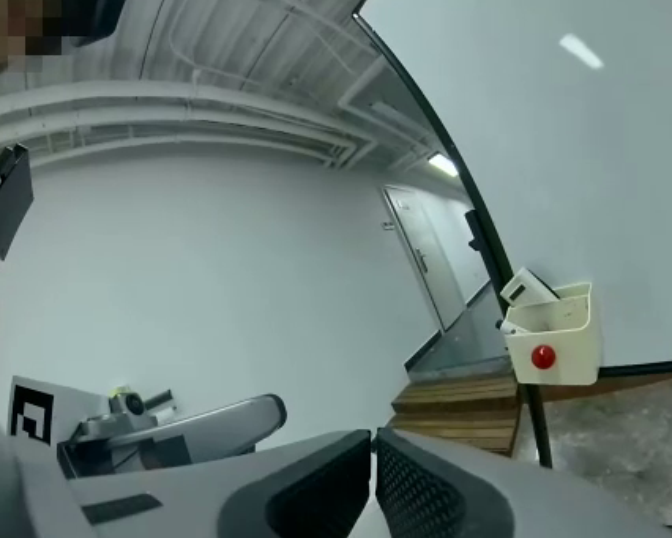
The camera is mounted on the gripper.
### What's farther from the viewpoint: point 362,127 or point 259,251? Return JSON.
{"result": "point 362,127"}

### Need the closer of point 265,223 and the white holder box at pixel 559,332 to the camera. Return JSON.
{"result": "white holder box at pixel 559,332"}

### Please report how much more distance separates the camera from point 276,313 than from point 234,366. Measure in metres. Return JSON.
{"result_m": 0.31}

